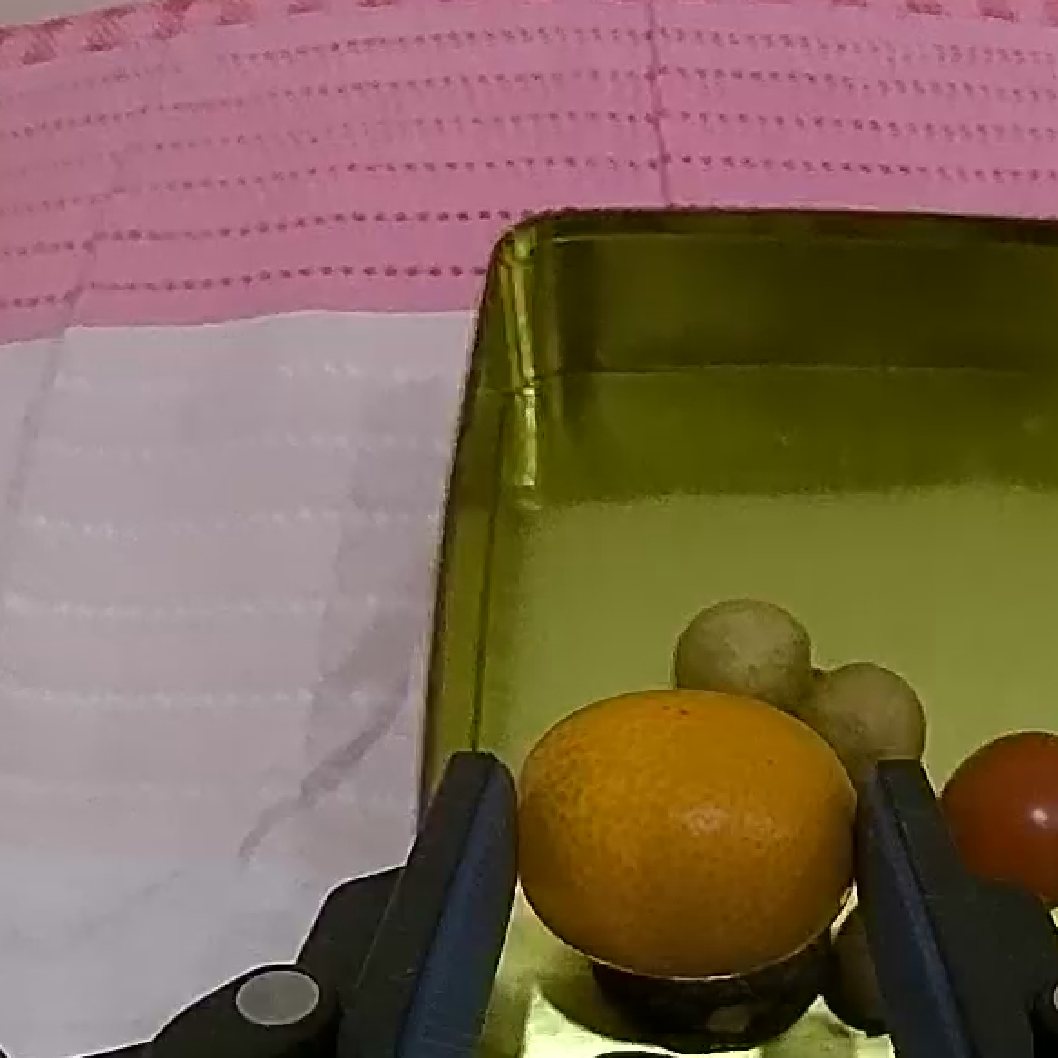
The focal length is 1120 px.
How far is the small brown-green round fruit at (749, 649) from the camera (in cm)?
19.4
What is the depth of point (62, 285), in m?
0.263
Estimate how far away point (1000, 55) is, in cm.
32.9
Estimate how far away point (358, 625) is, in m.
0.212
